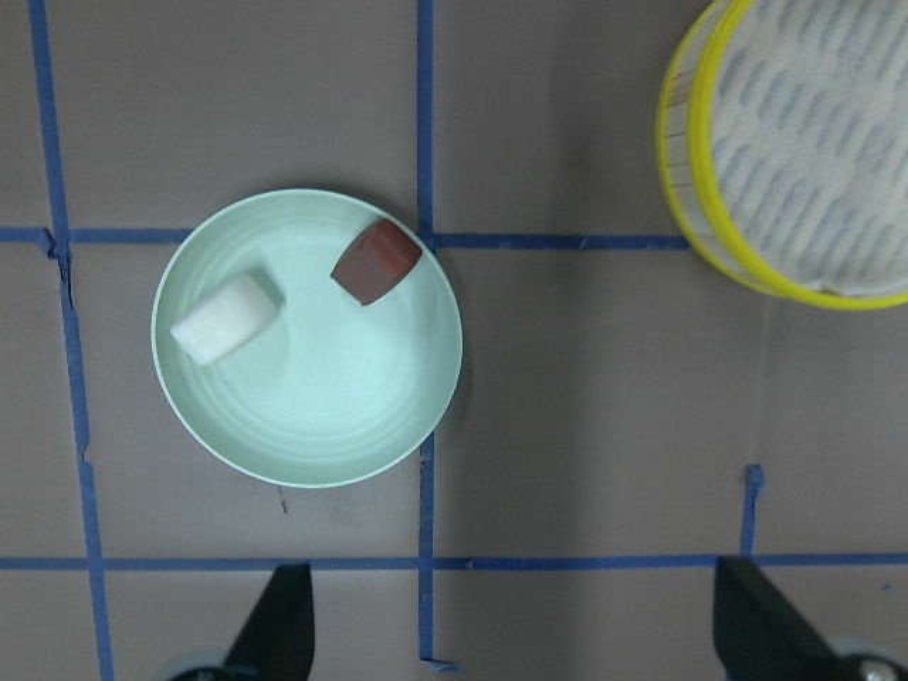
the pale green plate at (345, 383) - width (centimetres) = 19.7
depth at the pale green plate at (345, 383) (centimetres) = 45.3
